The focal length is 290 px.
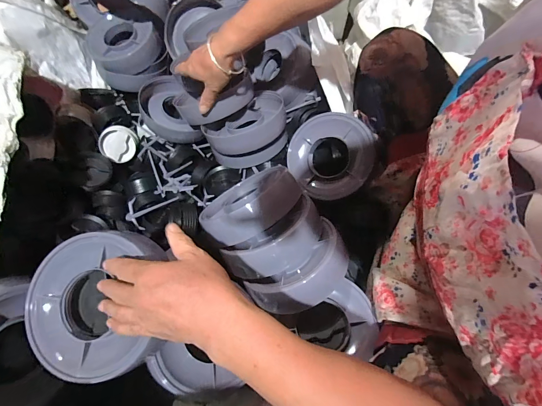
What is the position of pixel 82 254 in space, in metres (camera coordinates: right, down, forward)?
(-0.209, 0.058, 0.320)

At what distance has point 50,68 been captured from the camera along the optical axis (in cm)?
60.1

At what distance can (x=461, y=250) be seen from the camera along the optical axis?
0.212m

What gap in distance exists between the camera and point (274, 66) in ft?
2.106

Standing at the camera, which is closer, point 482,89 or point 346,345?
point 482,89

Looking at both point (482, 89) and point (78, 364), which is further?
point (78, 364)

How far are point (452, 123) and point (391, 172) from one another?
201 millimetres

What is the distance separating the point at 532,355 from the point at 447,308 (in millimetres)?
66

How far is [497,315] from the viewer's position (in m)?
0.183

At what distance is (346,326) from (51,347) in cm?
35.2

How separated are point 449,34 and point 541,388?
0.837 m

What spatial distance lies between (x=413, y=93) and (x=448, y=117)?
192mm

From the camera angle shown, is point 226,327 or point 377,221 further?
point 377,221

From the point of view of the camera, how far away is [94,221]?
49.6cm

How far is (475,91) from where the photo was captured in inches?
8.98

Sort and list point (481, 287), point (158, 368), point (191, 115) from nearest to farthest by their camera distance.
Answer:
point (481, 287)
point (158, 368)
point (191, 115)

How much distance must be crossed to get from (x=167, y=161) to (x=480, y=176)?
21.37 inches

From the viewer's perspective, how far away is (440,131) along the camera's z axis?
0.884 feet

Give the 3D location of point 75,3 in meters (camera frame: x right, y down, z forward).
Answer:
(-0.445, -0.454, 0.655)

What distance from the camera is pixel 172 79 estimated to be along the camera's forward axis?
0.635 metres

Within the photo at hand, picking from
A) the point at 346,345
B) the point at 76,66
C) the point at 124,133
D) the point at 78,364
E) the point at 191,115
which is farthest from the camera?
the point at 76,66

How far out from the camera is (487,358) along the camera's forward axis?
0.195m

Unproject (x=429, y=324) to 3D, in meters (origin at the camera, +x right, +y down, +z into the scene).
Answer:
(0.185, 0.142, 0.336)
